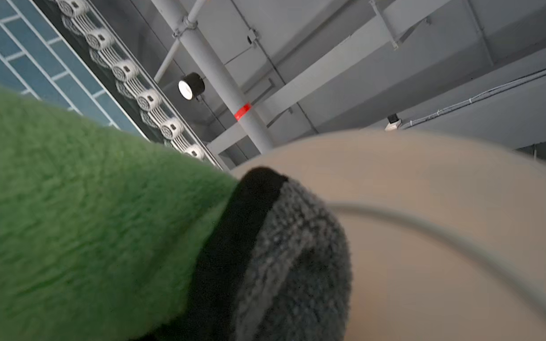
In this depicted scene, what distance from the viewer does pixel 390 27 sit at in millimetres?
1615

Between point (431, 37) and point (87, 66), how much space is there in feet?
6.57

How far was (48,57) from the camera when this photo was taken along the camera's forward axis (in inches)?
24.88

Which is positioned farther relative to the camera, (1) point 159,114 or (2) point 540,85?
(2) point 540,85

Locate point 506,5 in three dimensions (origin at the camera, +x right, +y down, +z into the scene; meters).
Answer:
(1.307, -0.864, 1.660)

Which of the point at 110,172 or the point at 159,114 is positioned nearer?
the point at 110,172

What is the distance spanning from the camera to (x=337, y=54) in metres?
1.86

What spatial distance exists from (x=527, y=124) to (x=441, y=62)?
67.3cm

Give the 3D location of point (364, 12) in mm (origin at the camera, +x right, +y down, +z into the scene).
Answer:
(633, -1019, 2070)

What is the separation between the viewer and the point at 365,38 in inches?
67.52

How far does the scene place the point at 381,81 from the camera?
226.0cm

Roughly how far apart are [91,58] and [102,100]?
9.5cm

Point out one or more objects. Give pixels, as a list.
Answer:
- blurred green cloth [22, 240]

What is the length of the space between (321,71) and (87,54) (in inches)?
60.65

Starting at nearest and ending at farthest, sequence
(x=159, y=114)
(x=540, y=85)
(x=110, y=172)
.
(x=110, y=172)
(x=159, y=114)
(x=540, y=85)

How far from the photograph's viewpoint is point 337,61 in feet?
6.17

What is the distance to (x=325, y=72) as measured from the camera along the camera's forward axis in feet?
6.47

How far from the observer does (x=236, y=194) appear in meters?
0.07
